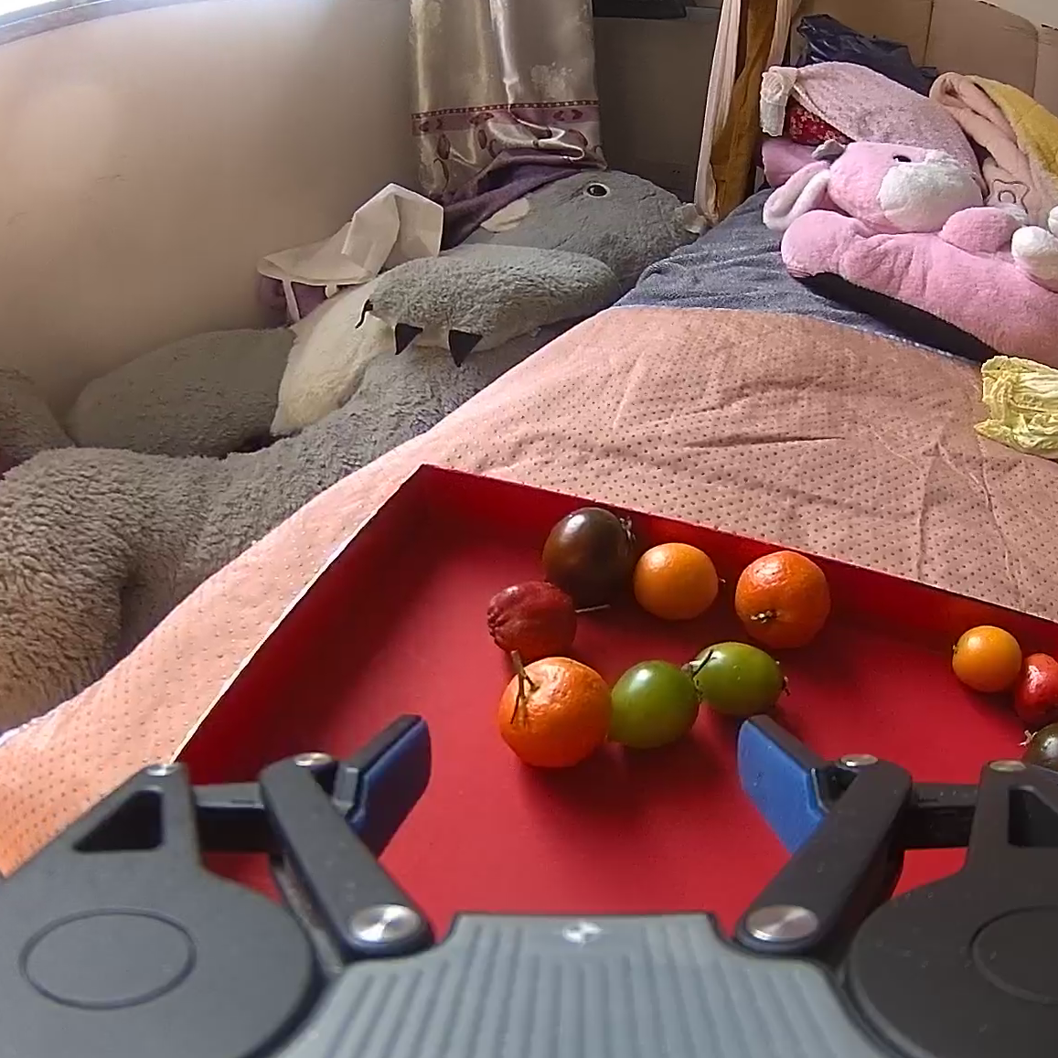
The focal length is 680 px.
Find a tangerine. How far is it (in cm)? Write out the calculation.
Position in the image: (780, 600)
Edges: (742, 572), (822, 625)
Apparent span = √((822 - 742)² + (625 - 572)²) = 96 px
Actual span ≈ 4.0 cm
Distance from the camera = focal length · actual span / apparent span = 680 · 4.0 / 96 = 28.3 cm
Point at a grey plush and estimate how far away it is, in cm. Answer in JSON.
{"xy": [200, 394], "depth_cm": 82.2}
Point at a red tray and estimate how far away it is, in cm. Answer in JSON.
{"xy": [383, 637], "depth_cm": 27.1}
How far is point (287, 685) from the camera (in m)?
0.236
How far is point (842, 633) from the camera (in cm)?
29.4
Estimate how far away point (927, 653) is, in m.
0.287
